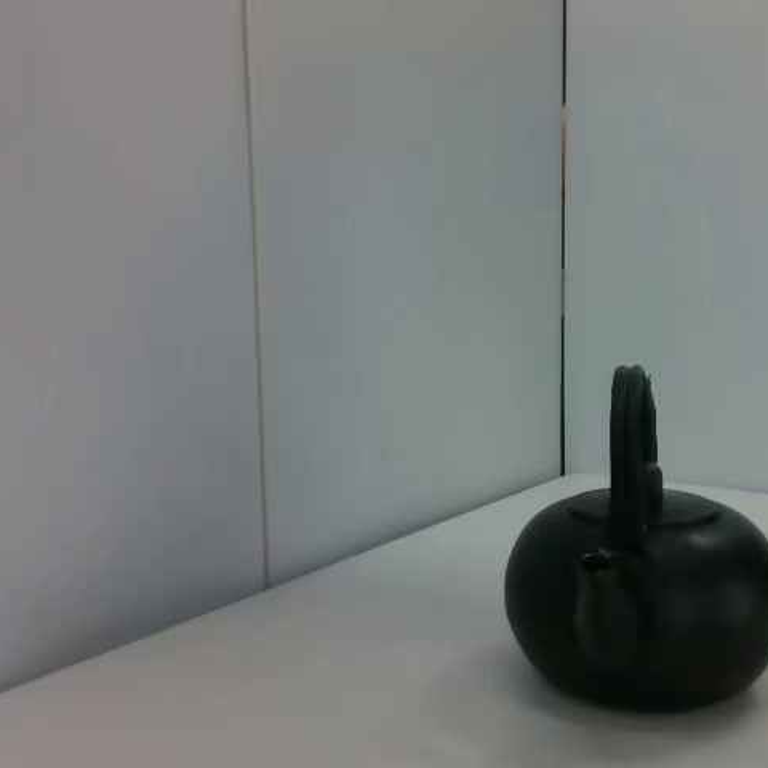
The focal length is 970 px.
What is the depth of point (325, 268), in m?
0.67
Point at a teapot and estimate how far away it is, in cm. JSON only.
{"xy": [648, 600], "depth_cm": 41.7}
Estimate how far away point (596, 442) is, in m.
0.95
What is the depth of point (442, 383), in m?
0.79
